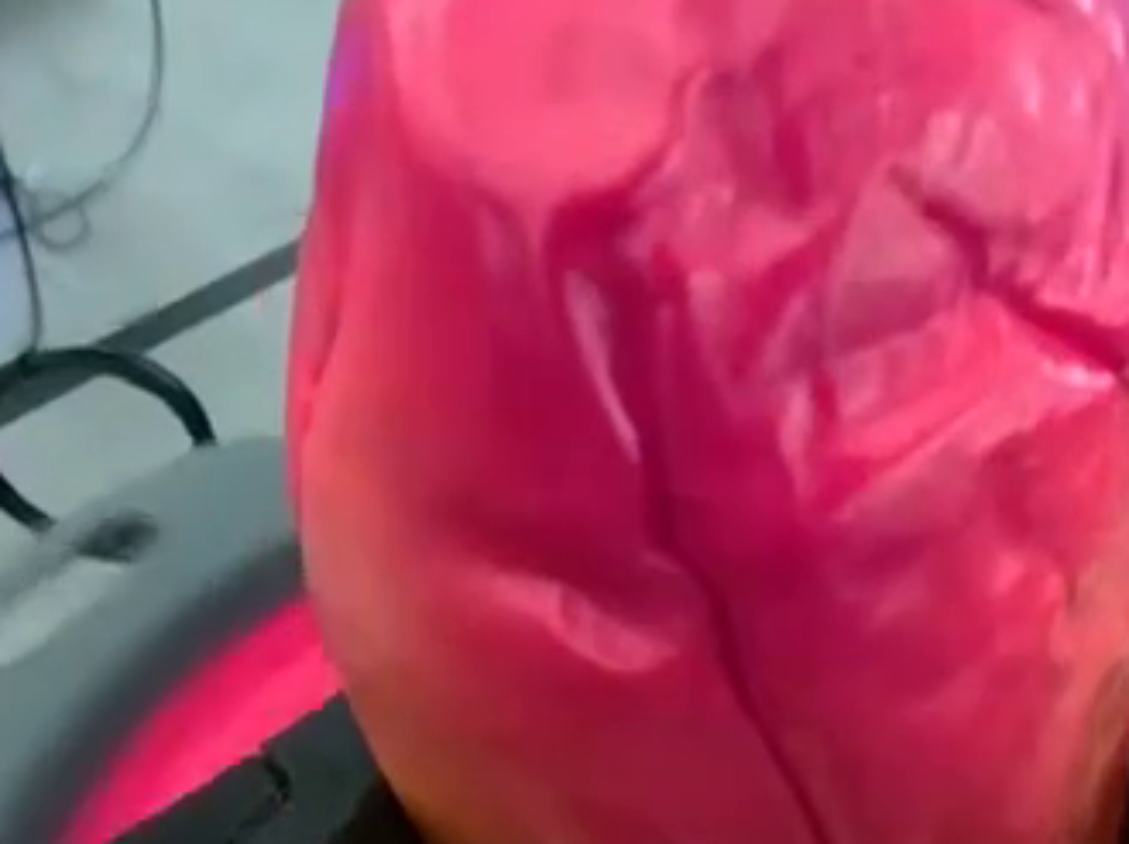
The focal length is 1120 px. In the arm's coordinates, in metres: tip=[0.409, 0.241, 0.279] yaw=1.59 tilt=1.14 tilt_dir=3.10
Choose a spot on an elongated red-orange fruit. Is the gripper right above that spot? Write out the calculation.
Elongated red-orange fruit: pixel (753, 420)
Where the gripper would land: (763, 654)
Gap right in the image: about -0.011 m
Gap up in the image: about -0.019 m (measured parallel to the ground, though from here the point appears above the landing spot)
Image right, in the arm's axes = (cos(yaw), sin(yaw)) = (cos(1.59), sin(1.59)) = (-0.019, 1.000)
Image up, in the arm's axes = (-sin(yaw), cos(yaw)) = (-1.000, -0.019)
Move = gap right * image right + gap up * image up = -0.011 * (-0.019, 1.000) + (-0.019) * (-1.000, -0.019) = (0.019, -0.011) m
Goal = tip + move = (0.409, 0.241) + (0.019, -0.011) = (0.428, 0.230) m
Distance to move = sqrt(0.019^2 + (-0.011)^2) = 0.022 m
Lined up (within 0.02 m)? 0.022 >= 0.02, so no
